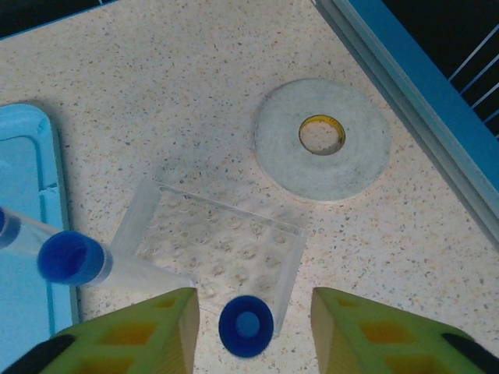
> If the left half of the photo were blacked out, could you still see the blue lid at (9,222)?
no
> Quick one, camera's view: which side of the blue lid is closer to the gripper, right or left?
right
> Compared with panning right, does panning the camera left carry less or more chance of the blue tray at (37,308) blocking the middle of the view?
more
